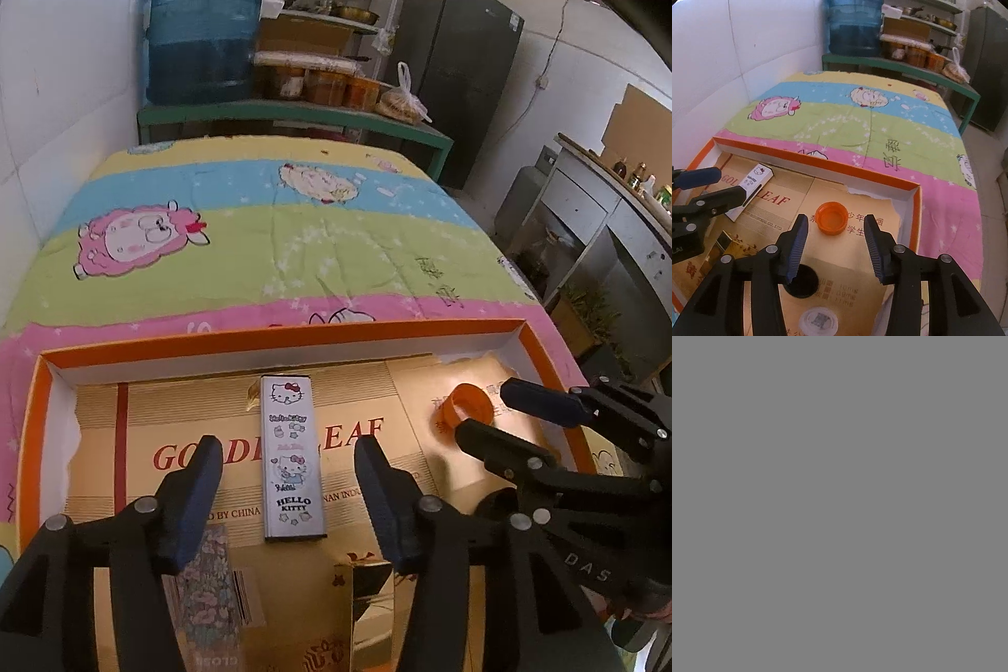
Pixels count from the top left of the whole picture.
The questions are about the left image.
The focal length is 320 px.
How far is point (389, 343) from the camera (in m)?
0.17
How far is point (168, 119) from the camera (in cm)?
52.3
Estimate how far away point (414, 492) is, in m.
0.08
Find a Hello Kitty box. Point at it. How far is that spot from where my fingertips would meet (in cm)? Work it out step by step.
Where the fingertips would meet: at (290, 443), depth: about 13.1 cm
Hello Kitty box: at (292, 456), depth: about 13.1 cm
Ahead = object depth - fingertip depth = 13.1 - 13.1 = 0.0 cm
Right of the fingertips: about 0.1 cm
Down from the fingertips: about 0.6 cm
Straight-line distance = sqrt(ahead^2 + right^2 + down^2) = sqrt(0.0^2 + 0.1^2 + 0.6^2) = 0.6 cm
